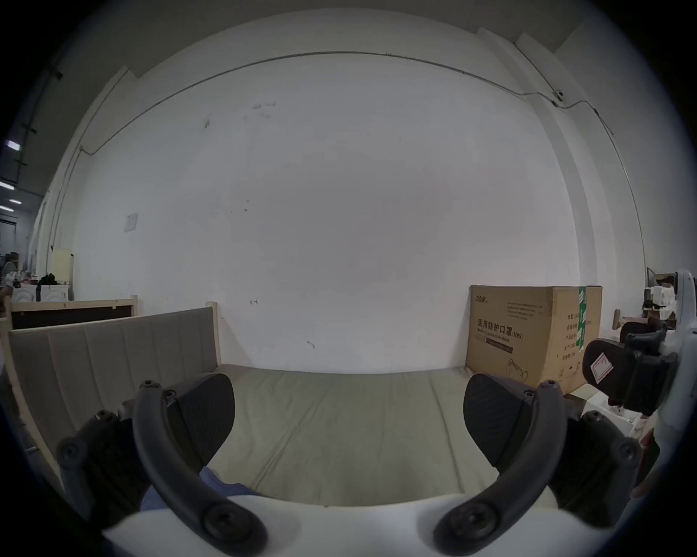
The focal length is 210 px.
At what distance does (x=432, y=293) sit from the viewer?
1.09 m

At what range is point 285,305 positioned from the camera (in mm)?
1086

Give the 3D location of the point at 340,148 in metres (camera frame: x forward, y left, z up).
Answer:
(1.104, 0.052, 0.802)

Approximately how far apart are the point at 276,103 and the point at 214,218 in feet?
3.24

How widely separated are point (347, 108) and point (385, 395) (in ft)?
5.68

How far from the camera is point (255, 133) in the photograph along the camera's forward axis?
43.56 inches

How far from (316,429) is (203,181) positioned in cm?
157.1

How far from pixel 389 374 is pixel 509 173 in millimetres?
1607

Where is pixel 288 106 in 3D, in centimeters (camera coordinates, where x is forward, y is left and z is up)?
(111.4, 43.9, 125.7)

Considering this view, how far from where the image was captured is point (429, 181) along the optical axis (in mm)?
1099

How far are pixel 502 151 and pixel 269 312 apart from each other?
77.81 inches

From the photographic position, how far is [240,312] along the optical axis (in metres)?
1.08

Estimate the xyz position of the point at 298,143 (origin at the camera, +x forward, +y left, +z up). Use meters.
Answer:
(1.105, 0.316, 0.862)

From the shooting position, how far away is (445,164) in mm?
1097

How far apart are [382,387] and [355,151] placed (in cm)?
132.3

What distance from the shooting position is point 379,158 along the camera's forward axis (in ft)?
3.62

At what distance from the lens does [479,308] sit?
1.01 m

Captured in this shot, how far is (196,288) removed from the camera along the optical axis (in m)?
1.08
